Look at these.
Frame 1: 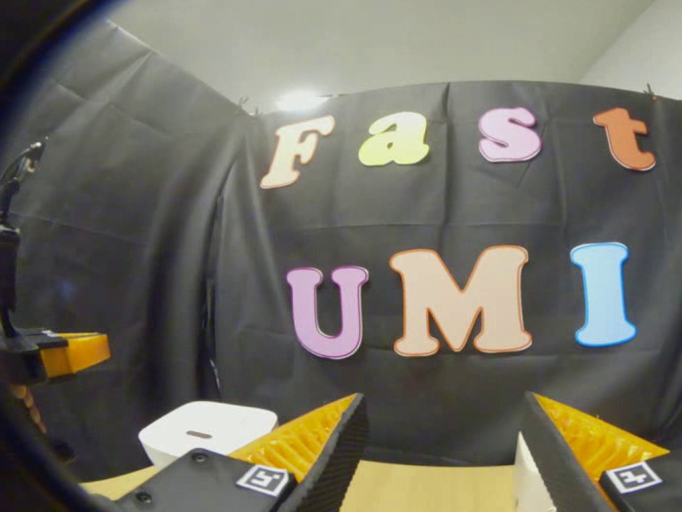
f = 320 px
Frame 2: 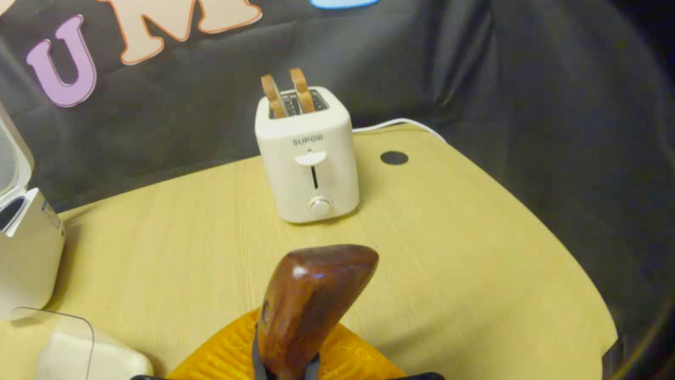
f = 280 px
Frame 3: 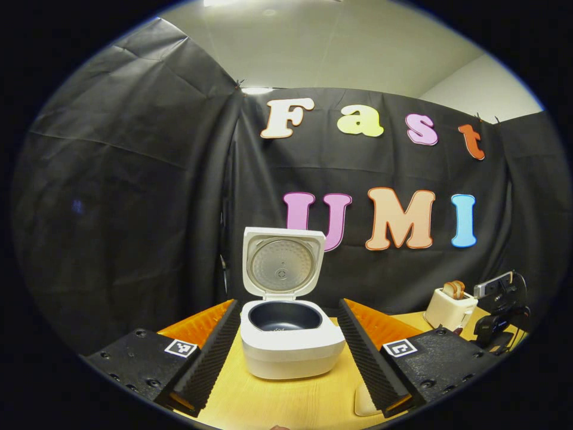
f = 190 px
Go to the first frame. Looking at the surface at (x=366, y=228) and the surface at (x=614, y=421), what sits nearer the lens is the surface at (x=614, y=421).
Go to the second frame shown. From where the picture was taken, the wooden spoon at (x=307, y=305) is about 7 centimetres away.
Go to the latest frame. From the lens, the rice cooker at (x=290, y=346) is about 29 centimetres away.
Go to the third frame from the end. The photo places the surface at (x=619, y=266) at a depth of 56 centimetres.
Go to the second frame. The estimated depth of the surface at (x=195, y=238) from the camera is 39 centimetres.
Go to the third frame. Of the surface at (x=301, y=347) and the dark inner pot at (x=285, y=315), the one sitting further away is the dark inner pot at (x=285, y=315).
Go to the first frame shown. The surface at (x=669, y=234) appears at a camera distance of 50 centimetres.
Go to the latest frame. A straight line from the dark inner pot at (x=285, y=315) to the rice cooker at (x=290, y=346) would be 28 centimetres long.
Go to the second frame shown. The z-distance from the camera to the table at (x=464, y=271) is 31 centimetres.
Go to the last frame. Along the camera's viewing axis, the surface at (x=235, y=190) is 86 centimetres out.
